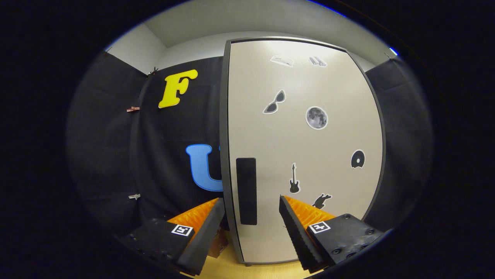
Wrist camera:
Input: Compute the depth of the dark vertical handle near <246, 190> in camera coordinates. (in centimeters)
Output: About 20.5 centimeters from the camera.
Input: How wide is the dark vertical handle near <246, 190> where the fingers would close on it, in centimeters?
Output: It measures about 3.2 centimeters.
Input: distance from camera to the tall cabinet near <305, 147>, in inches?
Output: Looks like 8.0 inches.
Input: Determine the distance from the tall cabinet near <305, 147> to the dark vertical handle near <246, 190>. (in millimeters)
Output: I get 132 millimeters.
